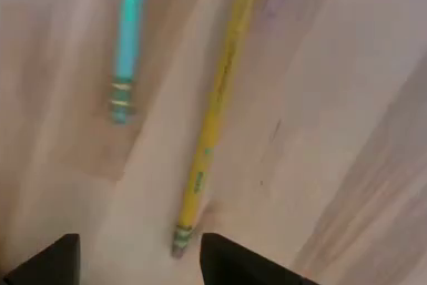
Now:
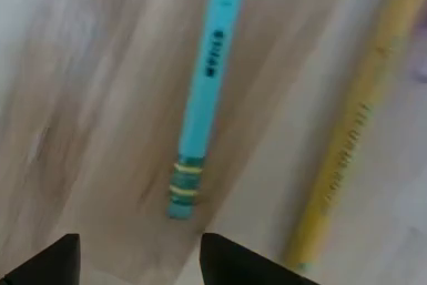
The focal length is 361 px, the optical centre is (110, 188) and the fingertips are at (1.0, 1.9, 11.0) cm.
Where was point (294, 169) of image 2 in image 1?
[197, 79]
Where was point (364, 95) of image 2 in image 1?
[235, 25]
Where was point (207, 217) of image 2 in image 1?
[142, 115]
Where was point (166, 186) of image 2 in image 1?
[109, 99]
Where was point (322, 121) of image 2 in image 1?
[212, 44]
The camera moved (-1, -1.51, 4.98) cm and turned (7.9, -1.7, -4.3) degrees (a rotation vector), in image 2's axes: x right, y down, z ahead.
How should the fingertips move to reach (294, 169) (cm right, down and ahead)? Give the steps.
Match in image 1: (197, 79)
Lens distortion: small
Corrected for the turn = (197, 79) rotated by (-7.9, 1.7, 4.3) degrees = (212, 138)
Shift in x = 212 − 294 = -82 px
Pixels from centre = 212 − 110 = 102 px
Depth = (focal length × move right − pixels from centre × move ahead) / shift = (361 × (-1) − 102 × 4.98) / (-82) = (-361 − 507.96) / (-82) = -868.96 / (-82) = 10.6 cm
Right of the camera = (x − centre x) × depth / focal length = (294 − 110) × 10.6 / 361 = 5.4 cm
Down from the camera = (y − centre y) × depth / focal length = (169 − 188) × 10.6 / 361 = -0.6 cm
Offset = (right, down, depth) − fingertips = (5.4, -0.6, 10.6) − (1.0, 1.9, 11.0) = (4.4, -2.5, -0.4) cm
Is that point where the fingertips would close? no
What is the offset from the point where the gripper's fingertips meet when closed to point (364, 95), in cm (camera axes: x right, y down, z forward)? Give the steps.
Match in image 1: (235, 25)
Lens distortion: small
Corrected for the turn = (235, 25) rotated by (-7.9, 1.7, 4.3) degrees = (250, 90)
Shift in x = 250 − 364 = -114 px
Pixels from centre = 250 − 110 = 140 px
Depth = (focal length × move right − pixels from centre × move ahead) / shift = (361 × (-1) − 140 × 4.98) / (-114) = (-361 − 697.2) / (-114) = -1058.2 / (-114) = 9.3 cm
Right of the camera ≈ 6.7 cm
Down from the camera ≈ -2.4 cm
Offset = (right, down, depth) − fingertips = (6.7, -2.4, 9.3) − (1.0, 1.9, 11.0) = (5.7, -4.3, -1.7) cm
Is that point where the fingertips would close? no
